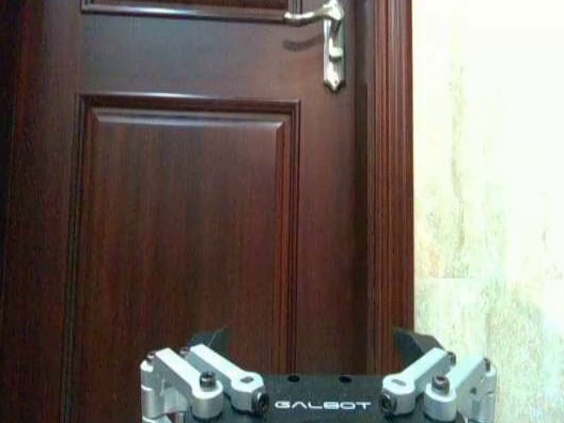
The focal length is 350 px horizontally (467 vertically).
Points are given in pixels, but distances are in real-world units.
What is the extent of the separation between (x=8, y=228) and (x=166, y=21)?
432 mm

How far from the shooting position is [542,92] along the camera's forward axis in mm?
629

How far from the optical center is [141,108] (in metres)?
0.72

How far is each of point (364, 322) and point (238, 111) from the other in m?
0.40

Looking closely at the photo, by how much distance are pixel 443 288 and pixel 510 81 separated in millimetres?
317

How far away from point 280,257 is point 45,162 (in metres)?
0.49

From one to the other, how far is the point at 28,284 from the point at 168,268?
0.873ft

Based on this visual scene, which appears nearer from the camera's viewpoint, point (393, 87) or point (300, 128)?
point (393, 87)

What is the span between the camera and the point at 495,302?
593mm

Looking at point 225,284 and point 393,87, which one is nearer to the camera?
point 393,87

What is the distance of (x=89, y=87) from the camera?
28.34 inches

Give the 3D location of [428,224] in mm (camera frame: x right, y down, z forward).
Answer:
(261, 18, 605)

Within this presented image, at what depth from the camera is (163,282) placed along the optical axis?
2.273 ft

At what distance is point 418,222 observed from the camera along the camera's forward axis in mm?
605

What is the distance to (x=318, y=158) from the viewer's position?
28.07 inches

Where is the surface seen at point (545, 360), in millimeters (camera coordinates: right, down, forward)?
(461, 196, 583)

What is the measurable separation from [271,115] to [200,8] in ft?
0.75

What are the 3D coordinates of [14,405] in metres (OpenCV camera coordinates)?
(-0.503, 0.274, 0.668)

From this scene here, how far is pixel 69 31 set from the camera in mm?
728

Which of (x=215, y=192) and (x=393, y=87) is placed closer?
(x=393, y=87)

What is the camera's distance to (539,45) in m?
0.64
